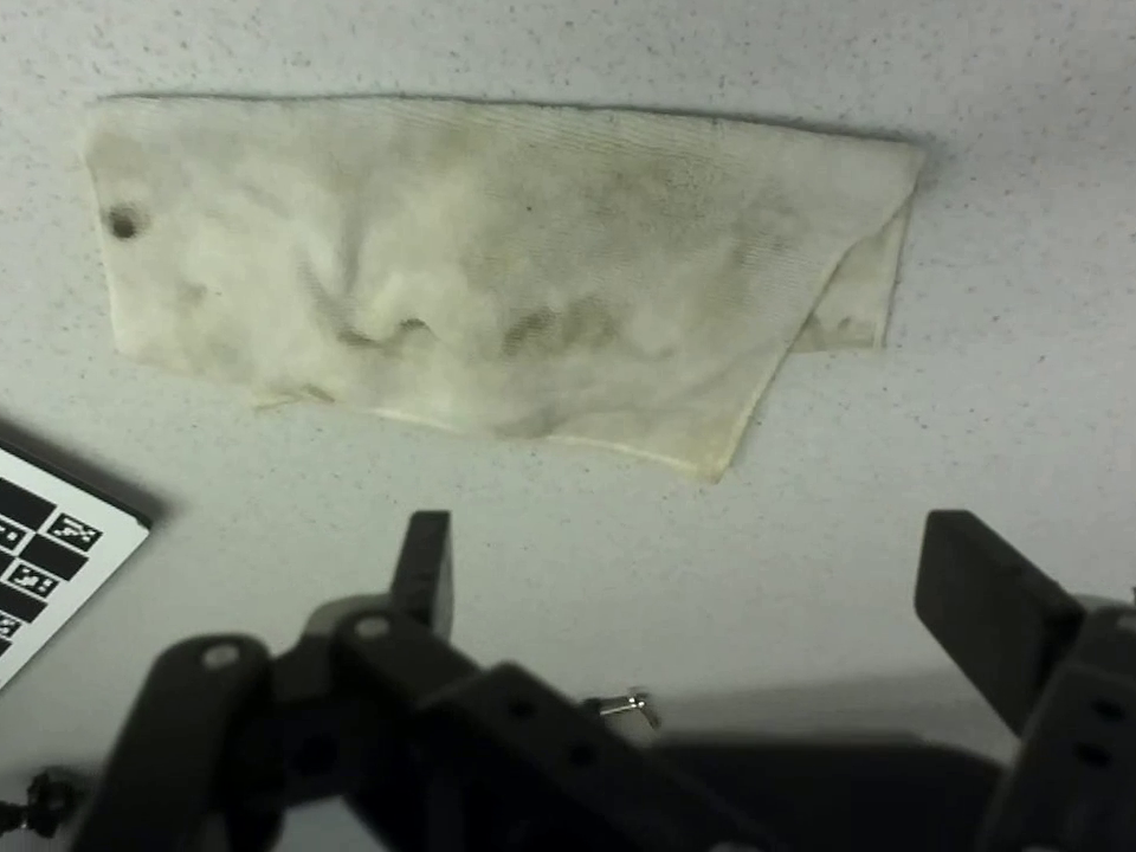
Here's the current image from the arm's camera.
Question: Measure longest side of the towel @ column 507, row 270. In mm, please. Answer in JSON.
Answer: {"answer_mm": 329}

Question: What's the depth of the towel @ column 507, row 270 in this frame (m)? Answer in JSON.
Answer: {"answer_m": 0.360}

